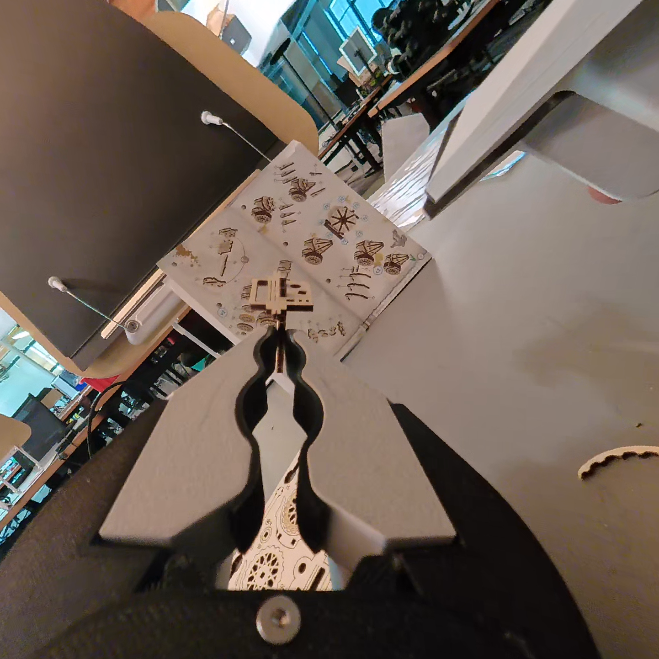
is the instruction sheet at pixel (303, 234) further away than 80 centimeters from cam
No.
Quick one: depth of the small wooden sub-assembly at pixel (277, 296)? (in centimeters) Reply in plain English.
By my estimate, the small wooden sub-assembly at pixel (277, 296) is 14.4 centimeters from the camera.
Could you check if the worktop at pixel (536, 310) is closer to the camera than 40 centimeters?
Yes.
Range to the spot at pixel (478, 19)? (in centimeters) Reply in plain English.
The picture puts the spot at pixel (478, 19) at a depth of 196.5 centimeters.
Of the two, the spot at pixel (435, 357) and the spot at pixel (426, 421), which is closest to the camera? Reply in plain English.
The nearer to the camera, of the spot at pixel (435, 357) and the spot at pixel (426, 421), is the spot at pixel (426, 421).
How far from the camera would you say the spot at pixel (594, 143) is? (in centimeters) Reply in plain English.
Along the camera's viewing axis, the spot at pixel (594, 143) is 14.6 centimeters out.
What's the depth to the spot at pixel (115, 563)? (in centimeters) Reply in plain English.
The camera sees the spot at pixel (115, 563) at a depth of 5.2 centimeters.
